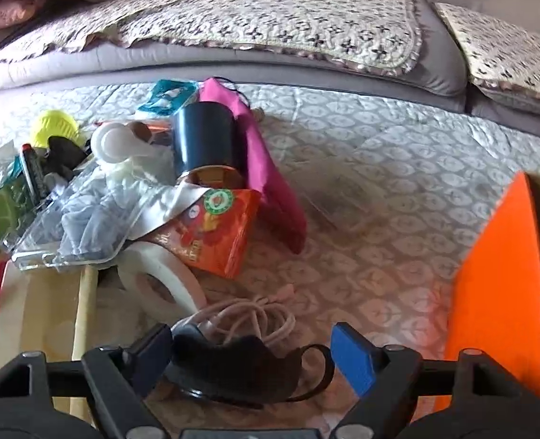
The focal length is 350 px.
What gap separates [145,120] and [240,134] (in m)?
0.16

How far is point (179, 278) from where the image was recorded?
17.5 centimetres

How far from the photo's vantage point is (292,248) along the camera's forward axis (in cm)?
24.7

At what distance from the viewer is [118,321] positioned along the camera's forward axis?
0.664 ft

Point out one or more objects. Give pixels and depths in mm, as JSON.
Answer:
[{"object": "dark cup", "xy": [207, 144], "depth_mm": 209}, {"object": "black face mask", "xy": [241, 372], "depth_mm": 128}, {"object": "orange-flapped cardboard box", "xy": [503, 285], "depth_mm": 141}, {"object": "orange packet", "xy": [218, 234], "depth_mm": 178}, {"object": "tape roll", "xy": [162, 282], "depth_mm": 186}, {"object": "pink pouch", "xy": [271, 182], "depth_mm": 199}]

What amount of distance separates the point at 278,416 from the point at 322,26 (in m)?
0.75

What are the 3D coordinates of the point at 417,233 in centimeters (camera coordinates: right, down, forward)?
(11.3, 0.9, 25.6)

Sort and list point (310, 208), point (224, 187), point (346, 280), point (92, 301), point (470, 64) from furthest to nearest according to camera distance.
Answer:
point (470, 64) > point (310, 208) > point (346, 280) > point (224, 187) > point (92, 301)

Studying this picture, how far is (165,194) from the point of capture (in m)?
0.20

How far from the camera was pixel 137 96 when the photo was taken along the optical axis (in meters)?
0.40

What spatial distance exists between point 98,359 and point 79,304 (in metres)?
0.10

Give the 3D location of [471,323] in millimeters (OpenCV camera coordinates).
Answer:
(113, 55, 168)

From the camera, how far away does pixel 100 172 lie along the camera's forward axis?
8.83 inches

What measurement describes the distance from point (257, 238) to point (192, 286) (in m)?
0.08

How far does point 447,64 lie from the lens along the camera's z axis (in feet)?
2.23

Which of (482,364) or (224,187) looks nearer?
(482,364)

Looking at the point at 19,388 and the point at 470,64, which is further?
the point at 470,64

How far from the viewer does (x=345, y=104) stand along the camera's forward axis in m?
0.37
